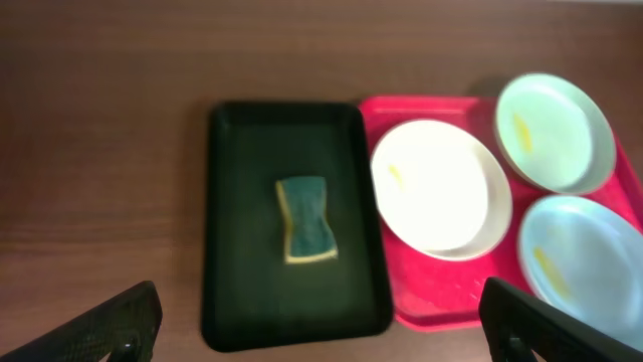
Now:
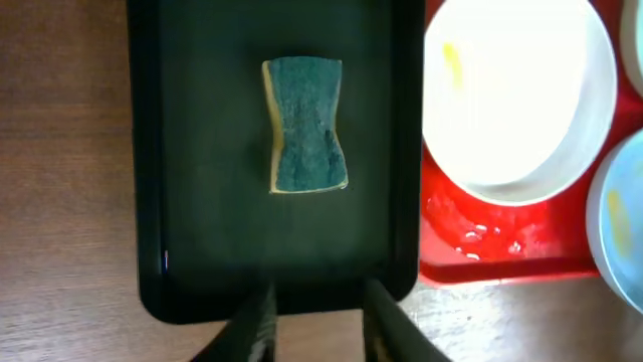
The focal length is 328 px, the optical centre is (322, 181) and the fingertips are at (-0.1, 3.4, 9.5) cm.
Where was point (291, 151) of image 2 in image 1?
[298, 231]
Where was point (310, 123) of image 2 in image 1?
[308, 214]
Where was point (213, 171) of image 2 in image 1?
[247, 251]
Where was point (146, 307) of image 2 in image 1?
[206, 341]
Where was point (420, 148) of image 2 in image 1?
[380, 222]
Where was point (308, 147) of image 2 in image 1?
[308, 228]
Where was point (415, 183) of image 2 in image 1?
[377, 241]
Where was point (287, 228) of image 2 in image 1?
[299, 287]
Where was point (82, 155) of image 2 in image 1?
[167, 248]
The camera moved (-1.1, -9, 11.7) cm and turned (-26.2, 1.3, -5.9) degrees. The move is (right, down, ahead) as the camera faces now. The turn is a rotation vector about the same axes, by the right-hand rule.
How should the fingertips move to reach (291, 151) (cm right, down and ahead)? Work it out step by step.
In image 1: (298, 231)
Lens distortion: small
Corrected for the turn = (298, 231) rotated by (26.2, -1.3, 5.9) degrees = (292, 74)
Disparity in y = 74 - 151 = -77 px
Pixels from centre = 74 - 181 = -107 px
Depth = (focal length × move down - pixels from centre × move ahead) / disparity = (328 × (-9) - (-107) × 11.7) / (-77) = (-2952 - (-1251.9)) / (-77) = -1700.1 / (-77) = 22.1 cm
Right of the camera = (x - centre x) × depth / focal length = (291 - 322) × 22.1 / 328 = -2.1 cm
Down from the camera = (y - centre y) × depth / focal length = (151 - 181) × 22.1 / 328 = -2.0 cm
Offset = (right, down, depth) - fingertips = (-2.1, -2.0, 22.1) - (-0.1, 3.4, 9.5) = (-2.0, -5.4, 12.6) cm
Between the fingers? no
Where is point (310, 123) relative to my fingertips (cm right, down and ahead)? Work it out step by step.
In image 1: (308, 214)
Lens distortion: small
Corrected for the turn = (308, 214) rotated by (26.2, -1.3, 5.9) degrees = (304, 57)
Disparity in y = 57 - 123 = -66 px
Pixels from centre = 57 - 181 = -124 px
Depth = (focal length × move down - pixels from centre × move ahead) / disparity = (328 × (-9) - (-124) × 11.7) / (-66) = (-2952 - (-1450.8)) / (-66) = -1501.2 / (-66) = 22.7 cm
Right of the camera = (x - centre x) × depth / focal length = (310 - 322) × 22.7 / 328 = -0.8 cm
Down from the camera = (y - centre y) × depth / focal length = (123 - 181) × 22.7 / 328 = -4.0 cm
Offset = (right, down, depth) - fingertips = (-0.8, -4.0, 22.7) - (-0.1, 3.4, 9.5) = (-0.7, -7.4, 13.2) cm
Between the fingers? no
